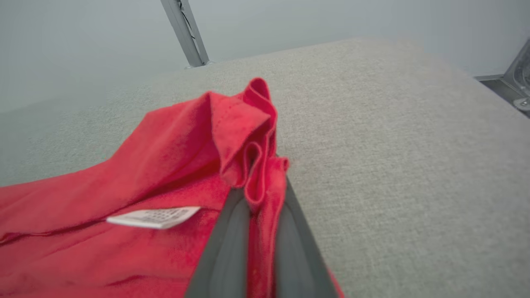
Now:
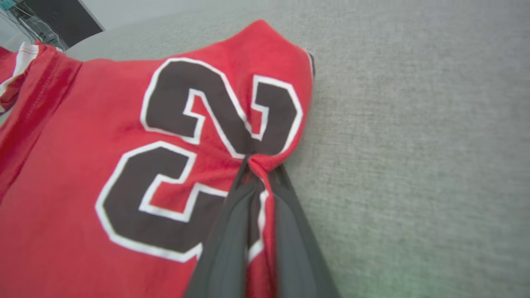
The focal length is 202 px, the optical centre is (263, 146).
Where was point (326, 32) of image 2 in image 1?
[92, 138]
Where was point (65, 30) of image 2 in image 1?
out of view
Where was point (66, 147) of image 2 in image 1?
out of view
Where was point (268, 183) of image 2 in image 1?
moved
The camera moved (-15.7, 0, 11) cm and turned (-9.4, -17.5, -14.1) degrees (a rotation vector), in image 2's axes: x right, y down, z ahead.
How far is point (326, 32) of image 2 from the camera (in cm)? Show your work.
In image 1: (92, 138)
Lens distortion: small
With the camera's turn undone = (92, 138) rotated by (9.4, 17.5, 14.1) degrees = (184, 80)
Shift in x = 184 − 326 = -142 px
Pixels from centre = 184 − 263 = -79 px
Depth = (focal length × move right − pixels from centre × move ahead) / shift = (202 × (-15.7) − (-79) × 11) / (-142) = (-3171.4 − (-869)) / (-142) = -2302.4 / (-142) = 16.2 cm
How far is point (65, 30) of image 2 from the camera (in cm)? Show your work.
In image 1: out of view, so can't triangulate
Depth ≈ 150.9 cm
